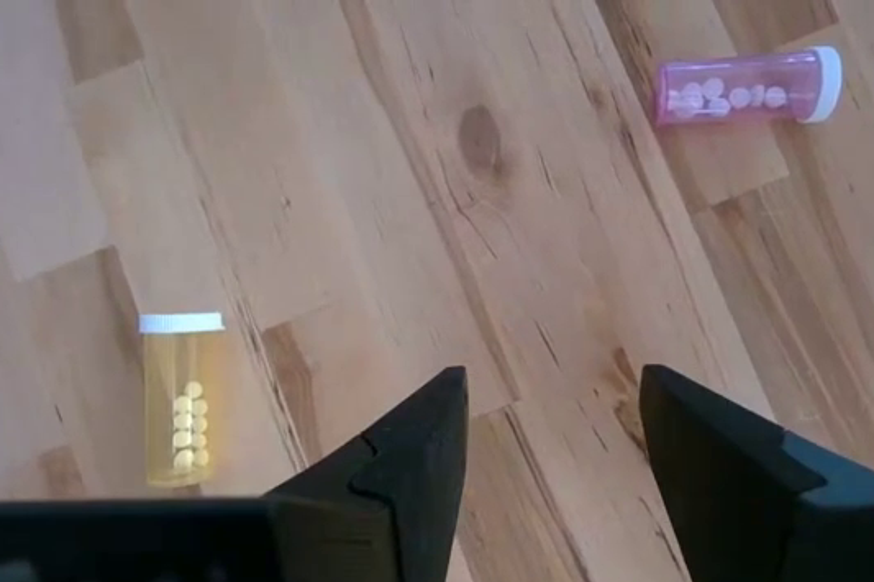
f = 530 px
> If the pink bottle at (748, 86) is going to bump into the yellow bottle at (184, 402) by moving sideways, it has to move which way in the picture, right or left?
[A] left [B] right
A
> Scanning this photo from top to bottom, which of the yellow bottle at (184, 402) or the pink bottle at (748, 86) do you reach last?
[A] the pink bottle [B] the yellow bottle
B
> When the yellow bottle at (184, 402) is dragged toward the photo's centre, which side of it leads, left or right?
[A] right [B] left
A
